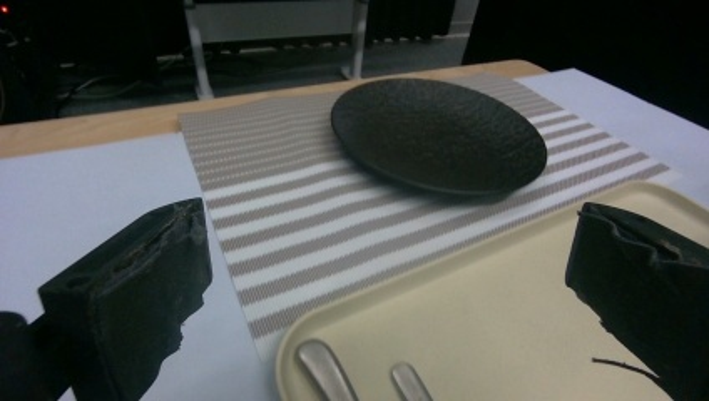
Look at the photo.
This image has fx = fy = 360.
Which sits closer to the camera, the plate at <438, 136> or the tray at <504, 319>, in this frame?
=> the tray
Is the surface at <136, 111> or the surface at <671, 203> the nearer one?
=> the surface at <671, 203>
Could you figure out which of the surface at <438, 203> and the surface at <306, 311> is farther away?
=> the surface at <438, 203>
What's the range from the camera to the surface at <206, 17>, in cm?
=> 147.9 cm
